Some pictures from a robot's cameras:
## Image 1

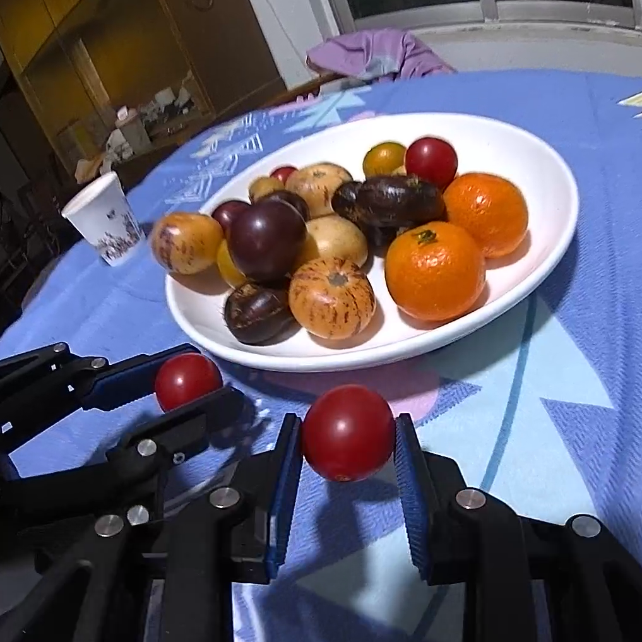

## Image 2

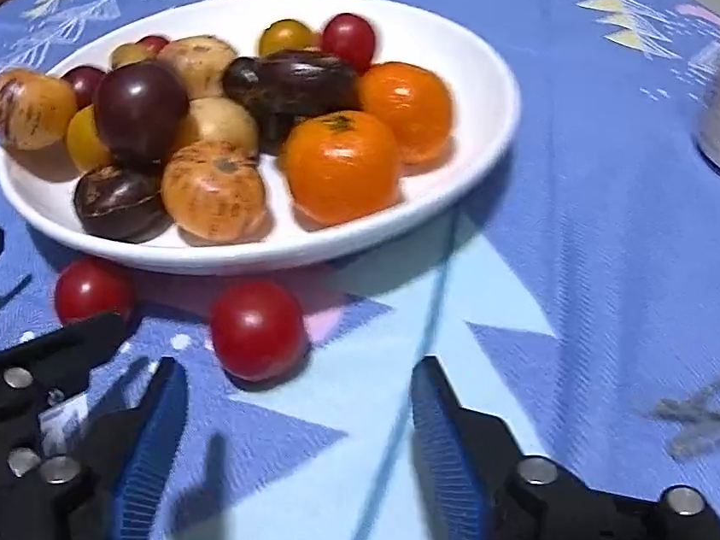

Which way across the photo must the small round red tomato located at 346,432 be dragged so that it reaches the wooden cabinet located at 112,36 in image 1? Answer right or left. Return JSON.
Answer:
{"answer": "left"}
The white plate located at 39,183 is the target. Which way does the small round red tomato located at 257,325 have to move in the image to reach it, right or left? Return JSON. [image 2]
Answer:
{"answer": "left"}
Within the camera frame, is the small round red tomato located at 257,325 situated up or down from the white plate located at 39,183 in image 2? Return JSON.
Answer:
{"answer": "down"}
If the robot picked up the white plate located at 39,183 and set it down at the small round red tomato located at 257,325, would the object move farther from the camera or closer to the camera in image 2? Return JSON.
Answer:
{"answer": "closer"}
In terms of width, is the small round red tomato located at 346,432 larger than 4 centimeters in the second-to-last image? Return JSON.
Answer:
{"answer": false}
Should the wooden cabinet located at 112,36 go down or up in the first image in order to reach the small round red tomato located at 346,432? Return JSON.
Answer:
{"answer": "down"}
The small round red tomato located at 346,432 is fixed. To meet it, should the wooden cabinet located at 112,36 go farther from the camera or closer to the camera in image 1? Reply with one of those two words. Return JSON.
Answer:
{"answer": "closer"}
